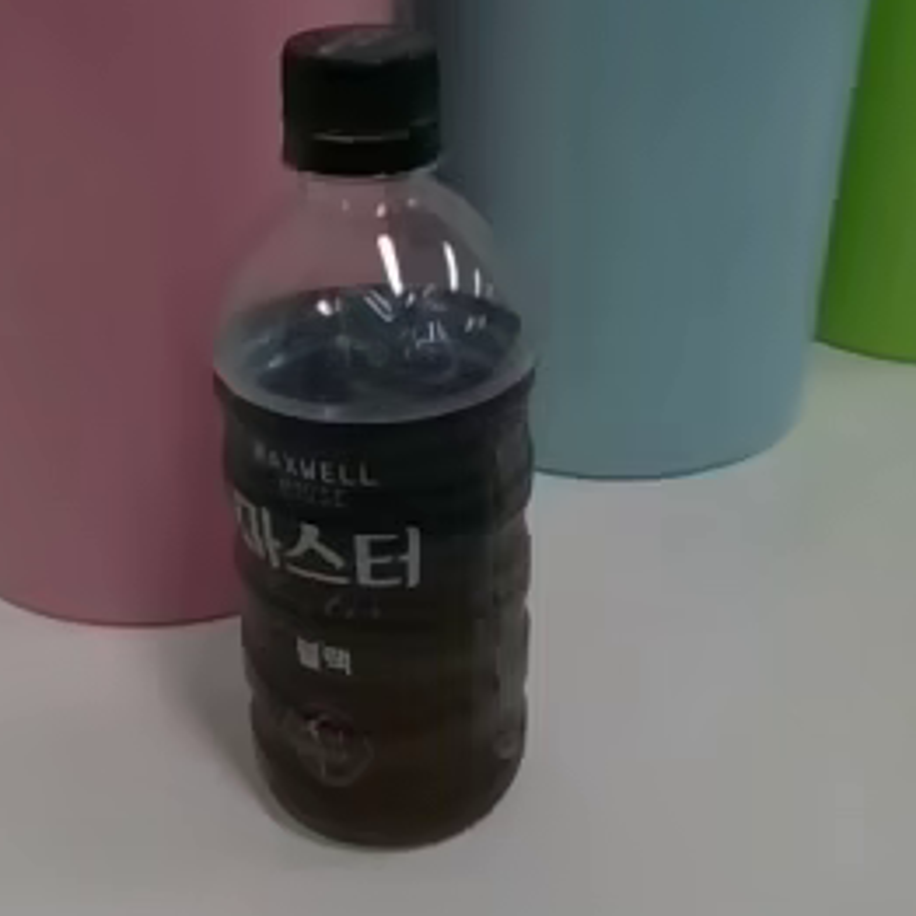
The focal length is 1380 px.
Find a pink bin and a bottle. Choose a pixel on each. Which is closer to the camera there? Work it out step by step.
Pink bin: pixel (54, 152), depth ≈ 32.9 cm
Bottle: pixel (375, 459), depth ≈ 27.0 cm
Compare the depths: 27.0 < 32.9
Closer: bottle
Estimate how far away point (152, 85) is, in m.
0.32
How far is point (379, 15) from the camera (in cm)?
36.4
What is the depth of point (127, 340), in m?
0.36
